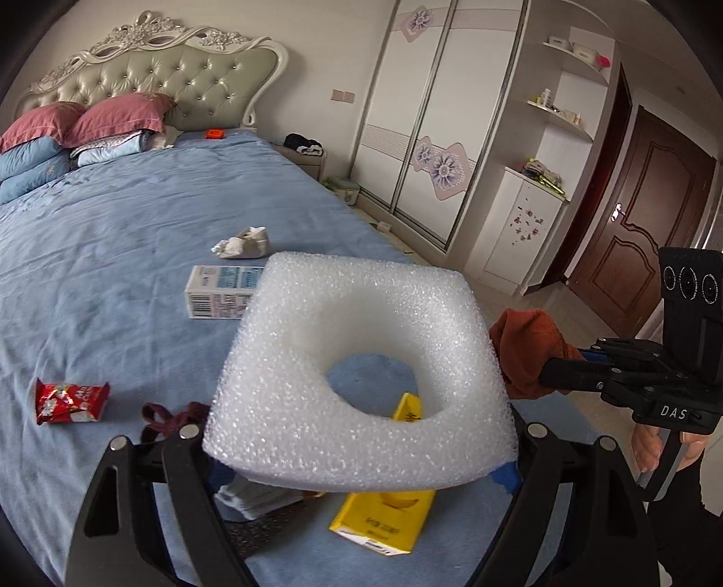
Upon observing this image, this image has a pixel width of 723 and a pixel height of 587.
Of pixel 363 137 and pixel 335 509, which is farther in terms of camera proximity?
pixel 363 137

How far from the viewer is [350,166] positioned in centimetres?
220.4

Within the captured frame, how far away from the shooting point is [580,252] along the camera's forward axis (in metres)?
1.995

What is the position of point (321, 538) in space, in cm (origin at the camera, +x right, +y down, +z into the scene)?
(-2.9, 16.0, 13.7)

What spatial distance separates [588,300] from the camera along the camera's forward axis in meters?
2.004

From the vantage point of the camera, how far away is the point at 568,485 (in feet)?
0.615

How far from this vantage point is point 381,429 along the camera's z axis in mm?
63

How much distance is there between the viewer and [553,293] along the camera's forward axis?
6.351 ft

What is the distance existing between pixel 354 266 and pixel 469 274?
1.764 meters

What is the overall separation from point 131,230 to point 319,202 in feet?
1.401

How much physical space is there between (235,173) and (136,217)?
0.377 meters

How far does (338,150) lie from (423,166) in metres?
0.842

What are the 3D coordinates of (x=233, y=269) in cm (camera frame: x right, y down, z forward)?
(-14.6, -3.8, 28.9)

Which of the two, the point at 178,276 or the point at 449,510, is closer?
the point at 449,510

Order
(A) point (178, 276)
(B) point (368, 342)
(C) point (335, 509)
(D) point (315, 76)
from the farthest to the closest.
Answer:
(D) point (315, 76)
(A) point (178, 276)
(C) point (335, 509)
(B) point (368, 342)

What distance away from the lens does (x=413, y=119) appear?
1.548m

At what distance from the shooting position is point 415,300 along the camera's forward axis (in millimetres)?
100

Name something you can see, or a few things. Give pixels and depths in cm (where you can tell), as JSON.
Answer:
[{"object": "white-blue milk carton", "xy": [221, 294], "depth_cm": 25.5}, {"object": "dark red strap", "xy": [166, 417], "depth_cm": 15.5}, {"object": "yellow box", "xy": [383, 519], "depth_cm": 12.5}, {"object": "crumpled tissue", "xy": [244, 244], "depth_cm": 35.7}, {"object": "blue bed", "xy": [136, 225], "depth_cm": 38.4}, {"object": "red snack wrapper", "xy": [68, 402]}]
